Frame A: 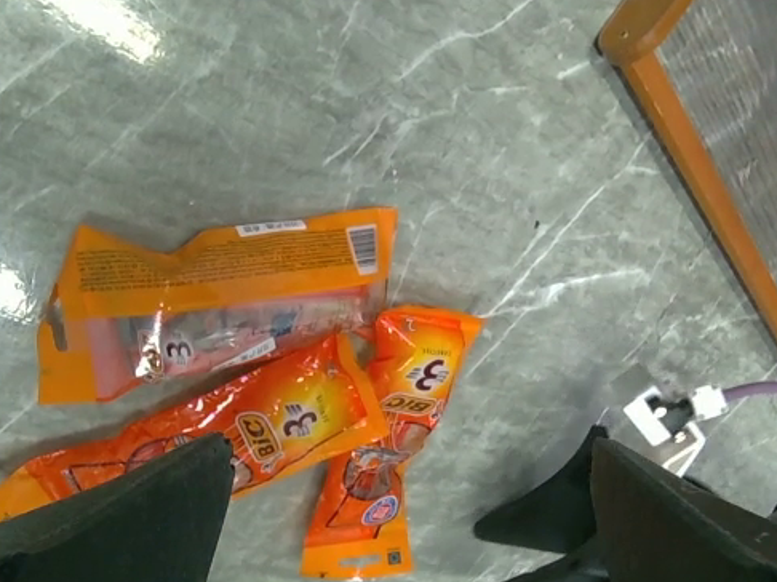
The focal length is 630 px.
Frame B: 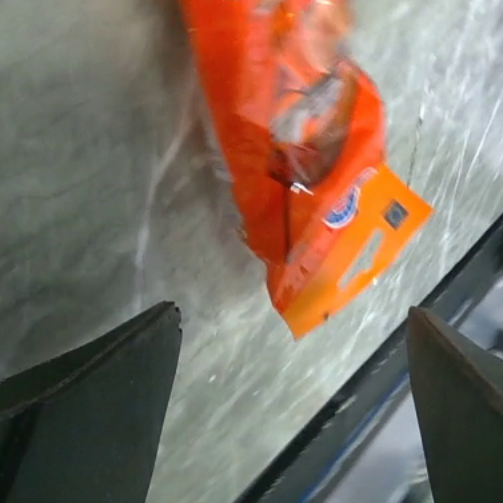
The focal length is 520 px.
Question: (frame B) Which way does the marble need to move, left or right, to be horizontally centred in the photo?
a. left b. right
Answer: b.

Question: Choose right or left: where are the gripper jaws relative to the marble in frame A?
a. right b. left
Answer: a.

